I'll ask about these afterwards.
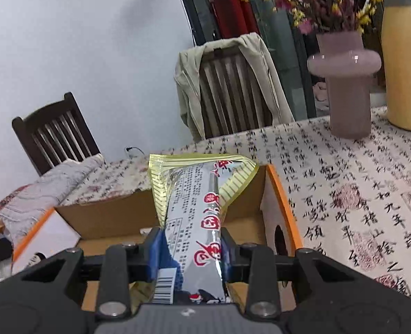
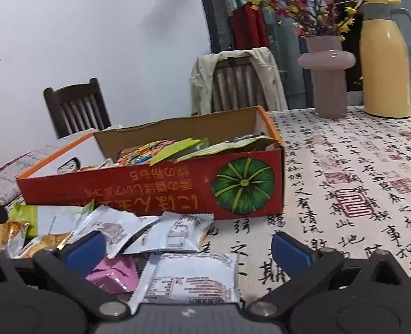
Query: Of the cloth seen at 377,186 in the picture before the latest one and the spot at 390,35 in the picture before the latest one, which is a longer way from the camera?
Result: the spot at 390,35 in the picture before the latest one
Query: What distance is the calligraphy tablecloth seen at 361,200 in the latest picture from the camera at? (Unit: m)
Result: roughly 0.242 metres
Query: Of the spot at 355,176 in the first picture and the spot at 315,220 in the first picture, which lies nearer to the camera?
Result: the spot at 315,220 in the first picture
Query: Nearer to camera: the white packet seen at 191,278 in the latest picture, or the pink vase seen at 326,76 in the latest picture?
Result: the white packet
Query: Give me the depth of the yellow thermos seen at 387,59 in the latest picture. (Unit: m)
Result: roughly 0.469 metres
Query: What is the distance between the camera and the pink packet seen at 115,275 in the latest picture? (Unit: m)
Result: roughly 0.174 metres
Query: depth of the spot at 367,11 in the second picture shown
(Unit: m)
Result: roughly 0.463 metres
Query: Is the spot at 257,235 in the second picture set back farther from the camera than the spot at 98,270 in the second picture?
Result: yep
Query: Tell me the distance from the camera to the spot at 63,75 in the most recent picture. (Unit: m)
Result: roughly 1.051 metres
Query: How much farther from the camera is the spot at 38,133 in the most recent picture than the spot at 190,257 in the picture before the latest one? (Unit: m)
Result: 0.790 metres
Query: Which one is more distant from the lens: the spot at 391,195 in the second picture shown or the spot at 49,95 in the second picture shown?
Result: the spot at 49,95 in the second picture shown
